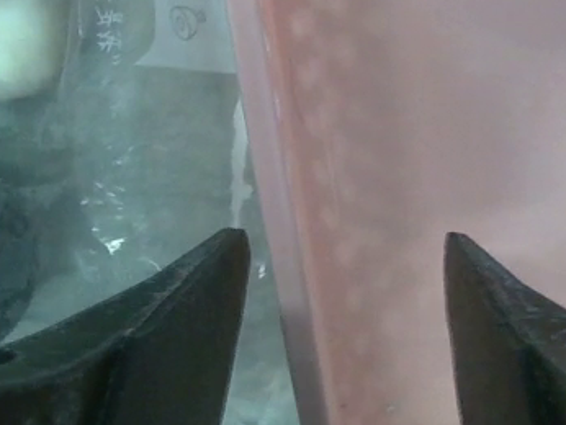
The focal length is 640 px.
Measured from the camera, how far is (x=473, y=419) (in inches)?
4.34

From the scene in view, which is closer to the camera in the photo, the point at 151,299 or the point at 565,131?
the point at 151,299

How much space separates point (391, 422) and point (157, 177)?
0.115 meters

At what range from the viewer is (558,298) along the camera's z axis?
219 millimetres

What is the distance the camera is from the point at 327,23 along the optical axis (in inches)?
7.90

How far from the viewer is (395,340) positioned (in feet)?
0.718

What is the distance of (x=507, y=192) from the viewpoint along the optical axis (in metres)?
0.212

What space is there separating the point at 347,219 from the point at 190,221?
5.0cm

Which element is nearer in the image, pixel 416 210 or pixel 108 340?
pixel 108 340

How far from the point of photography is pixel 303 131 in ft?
0.676

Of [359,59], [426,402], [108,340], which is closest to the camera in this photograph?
[108,340]

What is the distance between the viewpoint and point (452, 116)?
20.7 centimetres

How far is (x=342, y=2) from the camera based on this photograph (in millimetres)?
200

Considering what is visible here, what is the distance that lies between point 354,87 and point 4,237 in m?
0.109

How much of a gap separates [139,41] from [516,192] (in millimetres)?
132

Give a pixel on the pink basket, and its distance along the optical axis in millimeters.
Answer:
(535,18), 202 millimeters

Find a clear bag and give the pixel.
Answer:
(159,18)

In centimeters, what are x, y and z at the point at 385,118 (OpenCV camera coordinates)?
(3.4, -3.1, 20.6)

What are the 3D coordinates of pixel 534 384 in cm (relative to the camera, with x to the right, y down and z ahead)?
(3.0, 2.1, 7.4)
